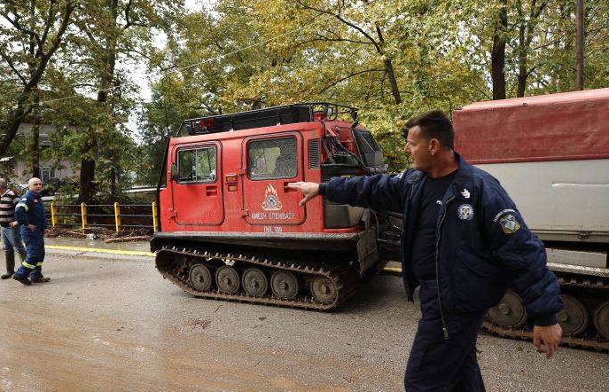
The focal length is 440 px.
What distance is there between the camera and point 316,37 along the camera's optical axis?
13.5m

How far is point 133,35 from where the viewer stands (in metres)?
18.1

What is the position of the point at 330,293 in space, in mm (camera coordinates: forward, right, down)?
(5785, 336, 1274)

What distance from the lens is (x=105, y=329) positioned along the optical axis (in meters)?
5.37

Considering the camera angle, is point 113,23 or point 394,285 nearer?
point 394,285

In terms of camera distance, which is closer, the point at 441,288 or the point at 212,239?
the point at 441,288

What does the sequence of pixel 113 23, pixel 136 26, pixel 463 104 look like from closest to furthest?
pixel 463 104 < pixel 113 23 < pixel 136 26

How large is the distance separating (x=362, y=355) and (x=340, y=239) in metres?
1.51

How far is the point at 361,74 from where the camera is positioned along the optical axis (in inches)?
565

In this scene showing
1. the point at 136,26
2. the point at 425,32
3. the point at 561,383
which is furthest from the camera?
the point at 136,26

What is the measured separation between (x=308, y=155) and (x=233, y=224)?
5.06 feet

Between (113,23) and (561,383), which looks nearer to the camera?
(561,383)

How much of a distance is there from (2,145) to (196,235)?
14680 millimetres

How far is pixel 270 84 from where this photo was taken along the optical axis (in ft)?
44.9

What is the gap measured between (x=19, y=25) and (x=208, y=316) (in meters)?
14.6

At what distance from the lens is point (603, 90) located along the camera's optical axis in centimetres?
457

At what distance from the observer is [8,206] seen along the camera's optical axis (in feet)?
27.5

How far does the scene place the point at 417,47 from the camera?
962 centimetres

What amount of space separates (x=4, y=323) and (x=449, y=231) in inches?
232

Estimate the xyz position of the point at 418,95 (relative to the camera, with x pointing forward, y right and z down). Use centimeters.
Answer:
(1069, 277, -244)

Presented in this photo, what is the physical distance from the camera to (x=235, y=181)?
6194 millimetres

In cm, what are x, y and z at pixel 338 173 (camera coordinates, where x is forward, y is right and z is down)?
(564, 43, -29)

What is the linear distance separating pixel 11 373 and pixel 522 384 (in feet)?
15.1
